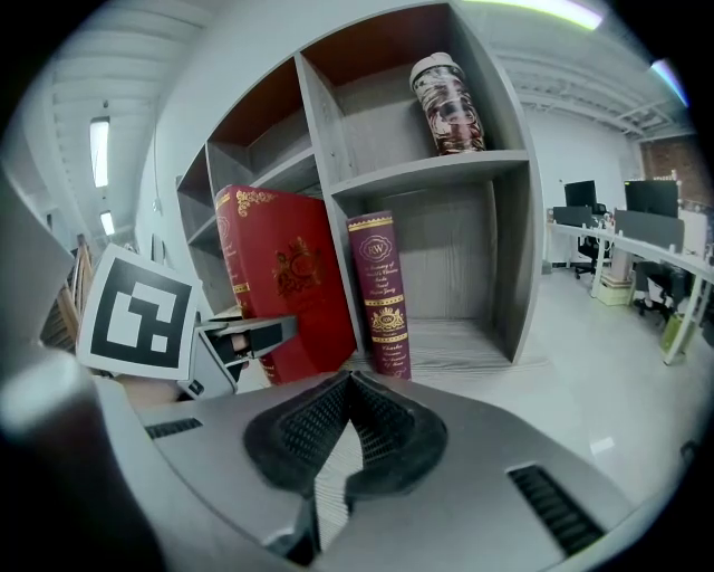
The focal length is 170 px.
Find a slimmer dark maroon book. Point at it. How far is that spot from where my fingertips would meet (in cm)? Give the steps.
Where the fingertips would meet: at (345, 366), depth ~ 10.7 cm
Slimmer dark maroon book: at (379, 292), depth ~ 16.3 cm
Forward = object depth - fingertip depth = 16.3 - 10.7 = 5.6 cm
Right of the fingertips ~ 3.1 cm
Down from the fingertips ~ -4.8 cm
Distance = sqrt(forward**2 + right**2 + down**2) = sqrt(5.6**2 + 3.1**2 + (-4.8)**2) = 8.0 cm
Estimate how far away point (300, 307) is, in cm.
20.0
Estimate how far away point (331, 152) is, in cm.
20.7
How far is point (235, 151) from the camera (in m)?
0.322
